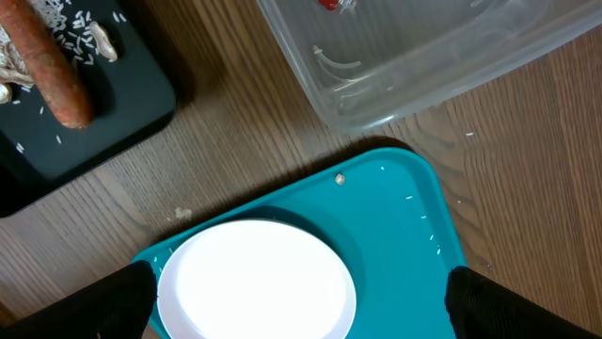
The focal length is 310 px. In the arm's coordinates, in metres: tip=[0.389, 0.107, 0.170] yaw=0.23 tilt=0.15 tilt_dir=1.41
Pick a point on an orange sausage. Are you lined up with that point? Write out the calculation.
Orange sausage: at (56, 70)
Spot straight below the gripper: (290, 145)
Gap right in the image ≈ -0.166 m
Gap up in the image ≈ 0.062 m
Image right, in the arm's axes = (cos(yaw), sin(yaw)) = (cos(0.23), sin(0.23)) = (0.974, 0.228)
Image up, in the arm's axes = (-sin(yaw), cos(yaw)) = (-0.228, 0.974)
Move = gap right × image right + gap up × image up = -0.166 × (0.974, 0.228) + 0.062 × (-0.228, 0.974) = (-0.176, 0.023) m
New position = tip + move = (0.389, 0.107) + (-0.176, 0.023) = (0.213, 0.130) m
Length of the move = √((-0.176)² + 0.023²) = 0.177 m
Lined up (within 0.02 m)? 0.177 ≥ 0.02, so no
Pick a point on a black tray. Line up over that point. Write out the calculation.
Black tray: at (112, 112)
Spot straight below the gripper: (290, 145)
Gap right in the image ≈ -0.145 m
Gap up in the image ≈ 0.029 m
Image right, in the arm's axes = (cos(yaw), sin(yaw)) = (cos(0.23), sin(0.23)) = (0.974, 0.228)
Image up, in the arm's axes = (-sin(yaw), cos(yaw)) = (-0.228, 0.974)
Move = gap right × image right + gap up × image up = -0.145 × (0.974, 0.228) + 0.029 × (-0.228, 0.974) = (-0.148, -0.005) m
New position = tip + move = (0.389, 0.107) + (-0.148, -0.005) = (0.241, 0.102) m
Length of the move = √((-0.148)² + (-0.005)²) = 0.148 m
Lined up before the move (within 0.02 m)? 0.148 ≥ 0.02, so no
